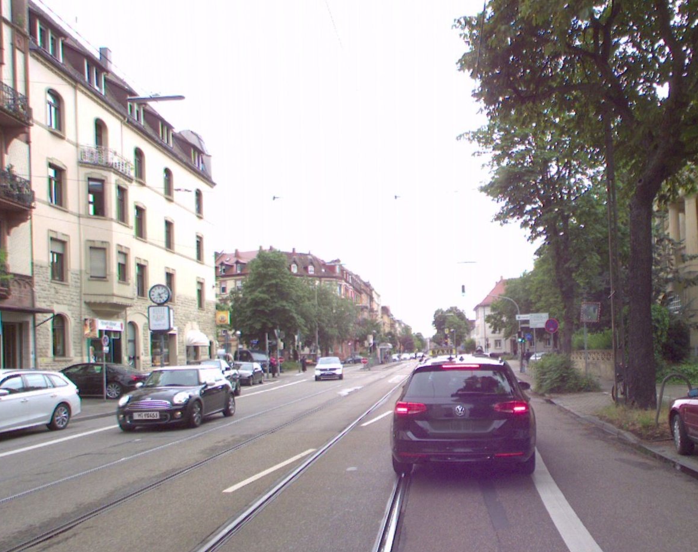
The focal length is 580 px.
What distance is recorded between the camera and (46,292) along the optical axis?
94.6ft

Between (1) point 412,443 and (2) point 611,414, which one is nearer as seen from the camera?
(1) point 412,443

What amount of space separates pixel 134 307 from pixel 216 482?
31.0 meters

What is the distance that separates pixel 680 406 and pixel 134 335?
1313 inches

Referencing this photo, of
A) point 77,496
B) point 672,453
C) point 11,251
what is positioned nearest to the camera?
point 77,496

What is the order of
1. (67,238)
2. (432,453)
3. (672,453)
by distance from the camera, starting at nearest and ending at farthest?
1. (432,453)
2. (672,453)
3. (67,238)

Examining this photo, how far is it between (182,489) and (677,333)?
26.5m

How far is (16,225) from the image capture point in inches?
1055

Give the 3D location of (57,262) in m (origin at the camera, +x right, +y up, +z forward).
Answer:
(-13.44, 0.38, 30.50)

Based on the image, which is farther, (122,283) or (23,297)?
(122,283)

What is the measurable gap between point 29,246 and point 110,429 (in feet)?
54.9

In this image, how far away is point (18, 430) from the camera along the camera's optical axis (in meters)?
13.6

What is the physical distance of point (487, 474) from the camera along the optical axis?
6212 mm

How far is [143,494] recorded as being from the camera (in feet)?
22.3

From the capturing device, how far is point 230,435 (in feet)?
39.1

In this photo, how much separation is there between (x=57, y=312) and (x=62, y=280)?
173 centimetres

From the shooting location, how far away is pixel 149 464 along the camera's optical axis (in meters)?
8.83

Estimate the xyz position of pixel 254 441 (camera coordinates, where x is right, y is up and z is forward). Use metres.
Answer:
(-1.68, -3.06, 10.90)

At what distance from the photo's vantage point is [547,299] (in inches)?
1875

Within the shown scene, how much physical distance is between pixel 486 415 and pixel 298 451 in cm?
404

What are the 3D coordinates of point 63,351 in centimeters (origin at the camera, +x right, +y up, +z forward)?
(-1321, -378, 2992)

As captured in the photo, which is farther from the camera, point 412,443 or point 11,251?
point 11,251

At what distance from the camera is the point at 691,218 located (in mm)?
26683
